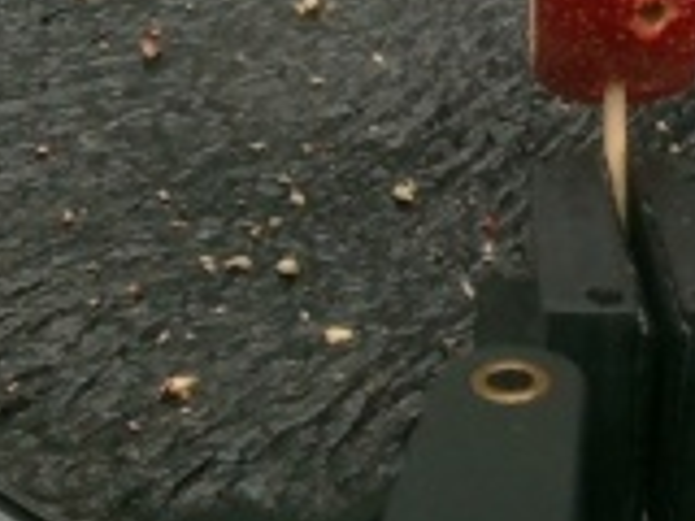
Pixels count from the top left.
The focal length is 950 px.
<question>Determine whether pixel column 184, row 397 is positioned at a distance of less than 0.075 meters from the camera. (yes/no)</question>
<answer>No</answer>
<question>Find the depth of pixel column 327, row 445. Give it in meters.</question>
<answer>0.162</answer>
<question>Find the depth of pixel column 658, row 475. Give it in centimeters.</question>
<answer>8.1</answer>
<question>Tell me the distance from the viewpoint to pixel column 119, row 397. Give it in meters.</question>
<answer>0.165</answer>
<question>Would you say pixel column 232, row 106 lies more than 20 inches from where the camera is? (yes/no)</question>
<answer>No</answer>
